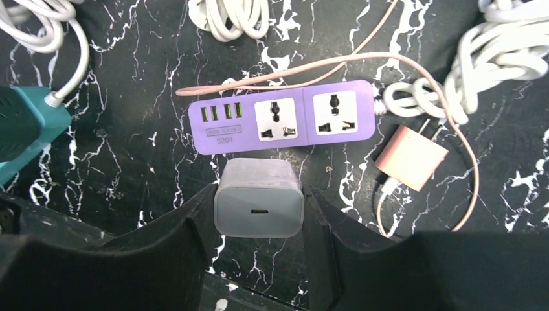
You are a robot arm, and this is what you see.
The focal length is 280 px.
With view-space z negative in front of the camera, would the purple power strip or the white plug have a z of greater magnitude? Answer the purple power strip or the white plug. the purple power strip
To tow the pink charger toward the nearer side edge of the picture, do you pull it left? no
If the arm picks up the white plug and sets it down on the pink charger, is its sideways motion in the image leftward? no
